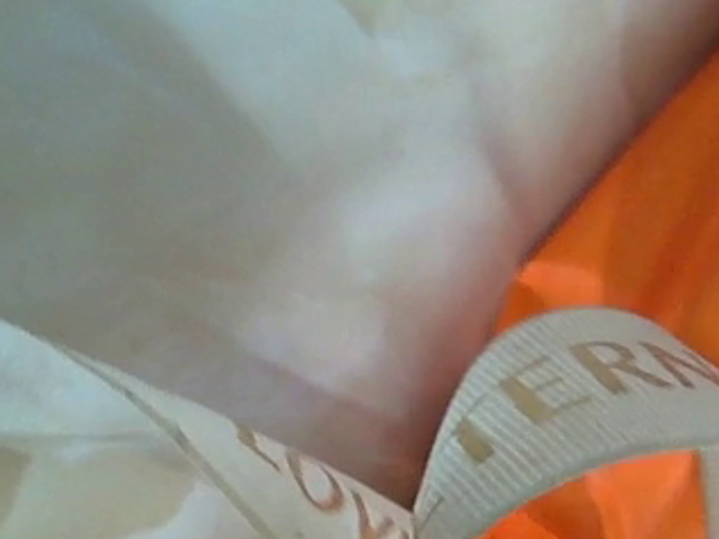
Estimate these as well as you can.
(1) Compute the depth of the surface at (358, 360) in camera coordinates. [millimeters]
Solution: Around 141 millimeters.
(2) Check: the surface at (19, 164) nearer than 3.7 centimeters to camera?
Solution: No.
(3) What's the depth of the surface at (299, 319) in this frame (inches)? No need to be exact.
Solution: Around 5 inches.
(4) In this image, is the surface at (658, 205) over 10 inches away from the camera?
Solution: No.
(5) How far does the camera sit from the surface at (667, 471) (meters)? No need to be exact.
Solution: Around 0.12 meters.
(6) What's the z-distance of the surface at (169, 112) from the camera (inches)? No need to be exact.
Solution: Around 4 inches.
